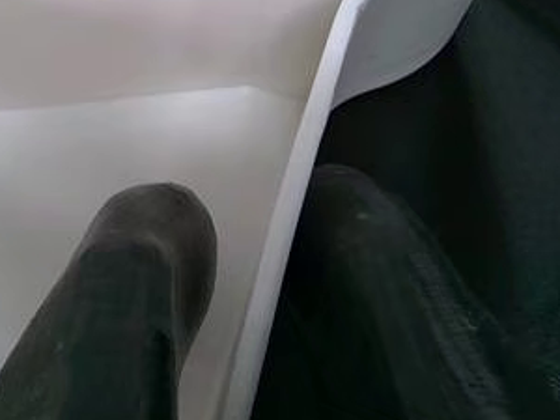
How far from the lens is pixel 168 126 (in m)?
0.135

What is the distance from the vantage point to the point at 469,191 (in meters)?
0.130

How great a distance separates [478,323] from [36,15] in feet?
0.276

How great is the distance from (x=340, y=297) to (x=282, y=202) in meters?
0.012

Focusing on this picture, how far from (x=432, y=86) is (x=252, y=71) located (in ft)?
0.108

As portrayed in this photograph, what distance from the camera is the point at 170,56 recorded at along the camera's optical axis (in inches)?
5.02

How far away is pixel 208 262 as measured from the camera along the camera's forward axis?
85mm

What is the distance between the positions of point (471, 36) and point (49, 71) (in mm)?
77

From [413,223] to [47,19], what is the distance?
0.070 meters

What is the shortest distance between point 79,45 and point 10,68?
0.048 ft

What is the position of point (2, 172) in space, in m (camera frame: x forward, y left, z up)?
(0.132, 0.050, 0.006)

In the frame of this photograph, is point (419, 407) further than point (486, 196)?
No

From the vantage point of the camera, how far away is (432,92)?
139 mm

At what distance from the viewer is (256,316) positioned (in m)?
0.077

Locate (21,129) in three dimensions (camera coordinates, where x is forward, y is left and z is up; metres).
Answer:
(0.135, 0.047, 0.015)

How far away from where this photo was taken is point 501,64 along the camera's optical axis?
140 millimetres

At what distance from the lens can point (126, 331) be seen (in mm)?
64

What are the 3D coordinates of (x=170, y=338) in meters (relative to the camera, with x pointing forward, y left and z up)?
(0.067, 0.010, -0.011)

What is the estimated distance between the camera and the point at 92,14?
11.7cm
